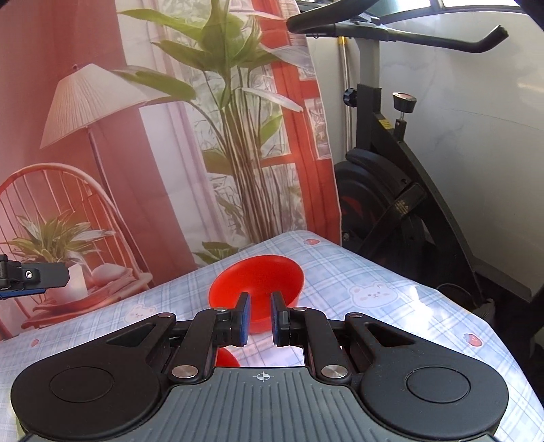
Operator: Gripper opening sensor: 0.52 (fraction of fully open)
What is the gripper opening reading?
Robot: The gripper opening reads 0.52 of fully open.
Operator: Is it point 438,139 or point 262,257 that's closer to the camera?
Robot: Point 262,257 is in front.
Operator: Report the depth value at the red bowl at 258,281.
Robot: Somewhere near 35.2 centimetres.
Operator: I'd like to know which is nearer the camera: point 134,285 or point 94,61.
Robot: Point 94,61 sits closer.
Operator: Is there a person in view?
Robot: No, nobody is in view.
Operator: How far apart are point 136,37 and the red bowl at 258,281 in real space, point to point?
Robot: Close to 51.1 centimetres.
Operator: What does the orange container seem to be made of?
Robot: Plastic
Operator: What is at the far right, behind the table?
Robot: A black exercise bike
